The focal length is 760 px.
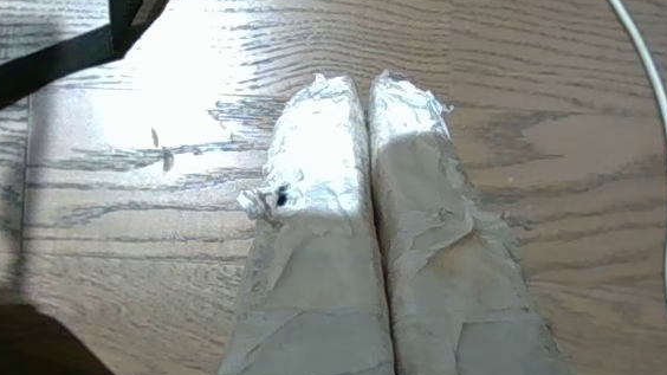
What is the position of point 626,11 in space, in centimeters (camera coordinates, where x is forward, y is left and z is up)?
(59.7, -22.7, 13.8)

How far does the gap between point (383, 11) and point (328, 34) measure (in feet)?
0.155

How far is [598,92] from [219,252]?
31.9cm

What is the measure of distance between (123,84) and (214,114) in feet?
0.245

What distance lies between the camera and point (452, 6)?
0.593 metres

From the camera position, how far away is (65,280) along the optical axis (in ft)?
1.916

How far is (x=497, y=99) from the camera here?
594 mm

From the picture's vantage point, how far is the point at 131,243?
0.585 m

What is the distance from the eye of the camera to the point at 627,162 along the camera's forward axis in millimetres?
598

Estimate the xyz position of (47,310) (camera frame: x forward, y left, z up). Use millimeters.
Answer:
(584, 222, -95)

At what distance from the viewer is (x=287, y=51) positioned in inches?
23.14

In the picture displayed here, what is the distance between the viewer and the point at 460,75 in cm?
59.3

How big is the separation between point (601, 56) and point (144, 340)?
1.367ft

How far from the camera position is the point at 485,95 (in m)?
0.594

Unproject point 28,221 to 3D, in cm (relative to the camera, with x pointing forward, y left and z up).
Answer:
(58.1, 23.7, -2.6)

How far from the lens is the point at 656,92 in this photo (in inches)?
23.52
